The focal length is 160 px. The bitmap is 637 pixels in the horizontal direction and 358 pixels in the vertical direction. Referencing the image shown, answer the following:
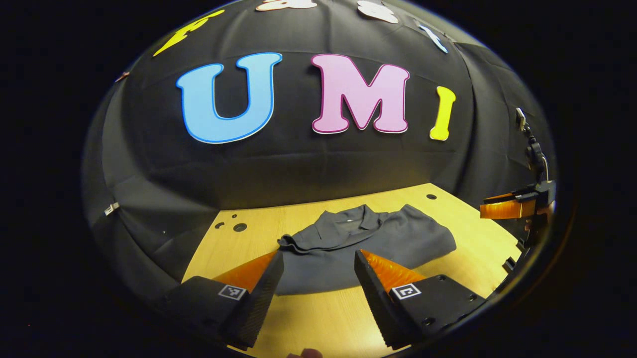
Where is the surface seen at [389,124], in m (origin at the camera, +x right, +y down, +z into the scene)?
(0.255, -0.234, 0.492)

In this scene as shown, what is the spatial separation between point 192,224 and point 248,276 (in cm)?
68.3

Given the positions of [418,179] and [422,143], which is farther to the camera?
[418,179]

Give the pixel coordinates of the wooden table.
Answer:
(477, 238)

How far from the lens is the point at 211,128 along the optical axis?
0.37 meters

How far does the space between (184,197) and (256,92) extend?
53.5cm

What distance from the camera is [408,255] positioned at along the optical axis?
322 millimetres

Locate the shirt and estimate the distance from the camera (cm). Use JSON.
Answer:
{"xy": [369, 243], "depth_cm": 39.8}

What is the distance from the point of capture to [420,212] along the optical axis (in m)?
0.47

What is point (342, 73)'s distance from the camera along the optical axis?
0.37 metres

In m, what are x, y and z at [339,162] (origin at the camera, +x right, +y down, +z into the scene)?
(0.076, -0.079, 0.558)

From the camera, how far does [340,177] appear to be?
60.2 centimetres

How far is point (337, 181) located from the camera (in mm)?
609

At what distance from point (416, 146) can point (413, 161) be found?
0.272ft

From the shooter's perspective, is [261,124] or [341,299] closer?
[341,299]

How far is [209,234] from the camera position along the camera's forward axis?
463mm

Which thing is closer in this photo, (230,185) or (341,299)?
(341,299)

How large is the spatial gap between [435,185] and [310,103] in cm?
79.5

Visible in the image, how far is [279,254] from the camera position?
13.5 centimetres
